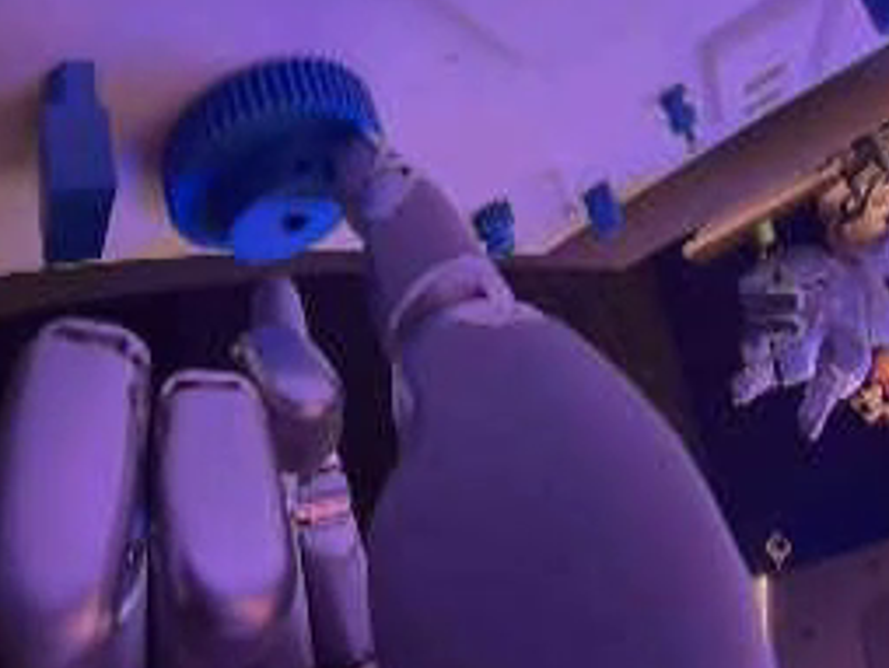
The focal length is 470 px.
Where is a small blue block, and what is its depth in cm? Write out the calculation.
Position in the image: (78, 169)
Edges: (77, 61), (77, 260)
Span in the image = 260 − 61 = 199 px
Real span ≈ 3.1 cm
Distance = focal length × real span / span in the image = 470 × 3.1 / 199 = 7.3 cm
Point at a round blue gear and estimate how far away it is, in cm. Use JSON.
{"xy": [253, 162], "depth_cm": 10.3}
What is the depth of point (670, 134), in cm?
22.2
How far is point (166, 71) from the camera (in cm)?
8.3
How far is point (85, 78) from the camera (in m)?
0.070
